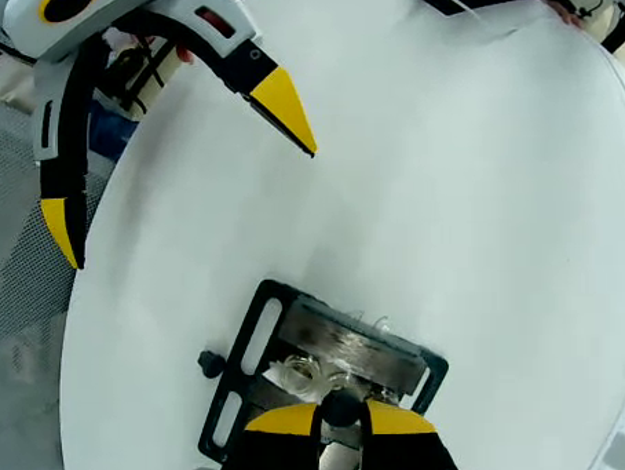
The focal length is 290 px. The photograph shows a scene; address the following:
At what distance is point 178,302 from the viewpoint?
7.68 inches

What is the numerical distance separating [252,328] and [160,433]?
0.448 feet

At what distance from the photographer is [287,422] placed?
8.0cm

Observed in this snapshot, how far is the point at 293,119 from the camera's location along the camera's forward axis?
136mm

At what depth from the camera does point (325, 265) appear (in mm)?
188

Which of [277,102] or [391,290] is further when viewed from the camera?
[391,290]

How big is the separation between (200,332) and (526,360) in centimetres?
24.4

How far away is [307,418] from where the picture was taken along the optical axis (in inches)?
3.30

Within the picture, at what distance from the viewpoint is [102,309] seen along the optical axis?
0.203 m

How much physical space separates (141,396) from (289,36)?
0.341 meters

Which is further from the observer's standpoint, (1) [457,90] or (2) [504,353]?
(1) [457,90]

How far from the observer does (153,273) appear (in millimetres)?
201

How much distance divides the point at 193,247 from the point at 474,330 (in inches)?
8.15

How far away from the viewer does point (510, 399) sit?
15.7cm

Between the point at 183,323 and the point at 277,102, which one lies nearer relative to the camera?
the point at 277,102

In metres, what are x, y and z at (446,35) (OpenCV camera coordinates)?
(0.124, -0.200, 0.214)

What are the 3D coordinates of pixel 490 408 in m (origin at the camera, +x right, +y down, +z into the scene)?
(0.131, 0.125, 0.158)

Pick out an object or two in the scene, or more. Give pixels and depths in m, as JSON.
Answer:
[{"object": "dark rubber stopper", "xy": [343, 408], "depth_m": 0.107}]
